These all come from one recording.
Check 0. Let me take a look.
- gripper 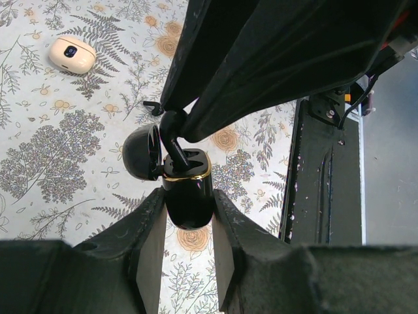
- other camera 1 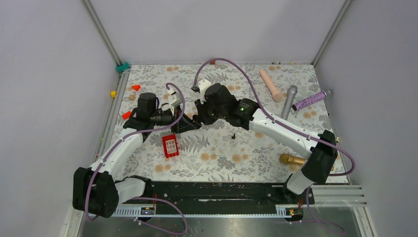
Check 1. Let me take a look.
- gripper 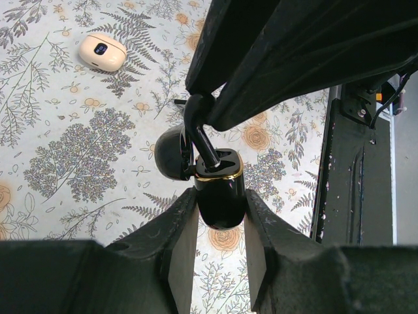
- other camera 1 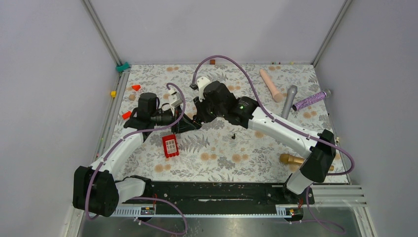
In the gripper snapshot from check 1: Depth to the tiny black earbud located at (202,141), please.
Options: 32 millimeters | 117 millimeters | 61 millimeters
117 millimeters
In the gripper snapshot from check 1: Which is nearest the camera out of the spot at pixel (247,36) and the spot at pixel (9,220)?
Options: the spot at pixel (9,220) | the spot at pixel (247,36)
the spot at pixel (247,36)
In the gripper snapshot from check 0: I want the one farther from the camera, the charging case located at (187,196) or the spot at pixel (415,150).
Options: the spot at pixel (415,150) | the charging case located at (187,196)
the spot at pixel (415,150)
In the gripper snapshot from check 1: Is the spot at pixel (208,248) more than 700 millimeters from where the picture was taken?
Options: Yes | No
No
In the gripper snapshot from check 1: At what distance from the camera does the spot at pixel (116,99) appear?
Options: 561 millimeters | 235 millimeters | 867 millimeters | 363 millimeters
363 millimeters
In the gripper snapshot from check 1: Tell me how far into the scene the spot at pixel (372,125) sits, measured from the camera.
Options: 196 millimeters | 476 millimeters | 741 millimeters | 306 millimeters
476 millimeters
